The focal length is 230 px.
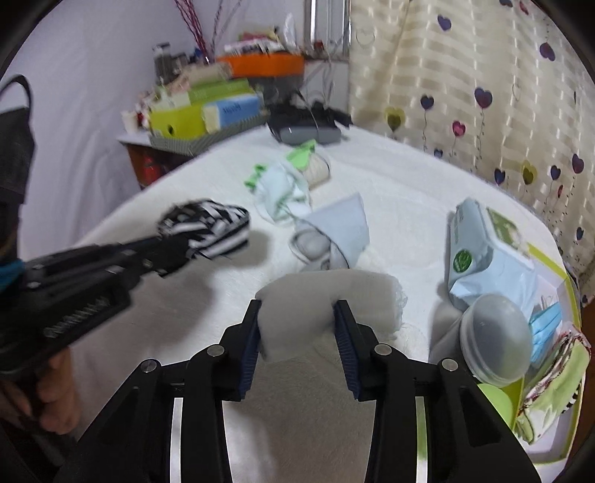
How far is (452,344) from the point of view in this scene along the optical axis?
0.119 m

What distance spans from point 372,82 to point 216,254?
595 millimetres

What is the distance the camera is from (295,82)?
66.4cm

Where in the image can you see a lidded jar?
[494, 338]

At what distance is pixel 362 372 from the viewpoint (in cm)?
6.8

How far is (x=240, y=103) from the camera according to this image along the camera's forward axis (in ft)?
1.467

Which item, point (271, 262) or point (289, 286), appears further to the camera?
point (271, 262)

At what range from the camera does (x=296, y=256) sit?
0.713 feet

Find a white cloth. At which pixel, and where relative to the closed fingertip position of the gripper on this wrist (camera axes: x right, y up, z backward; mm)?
(327, 293), offset (15, 14, 15)

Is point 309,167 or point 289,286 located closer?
point 289,286

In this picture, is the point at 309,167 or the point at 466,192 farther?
the point at 466,192

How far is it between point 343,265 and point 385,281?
0.063 meters

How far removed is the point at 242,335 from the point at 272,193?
16.6cm

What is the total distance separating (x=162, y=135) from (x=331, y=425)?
632 mm

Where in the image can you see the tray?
(573, 297)

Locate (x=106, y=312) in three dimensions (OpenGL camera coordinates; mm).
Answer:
(-76, -25, -65)

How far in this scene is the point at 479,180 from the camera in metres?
0.370

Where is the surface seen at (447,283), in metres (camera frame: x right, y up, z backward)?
(0.154, -0.035, -0.195)

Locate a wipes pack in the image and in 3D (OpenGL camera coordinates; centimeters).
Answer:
(479, 256), at (15.9, -0.6, -15.1)

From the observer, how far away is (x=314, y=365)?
0.482 ft

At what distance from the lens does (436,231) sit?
248 millimetres
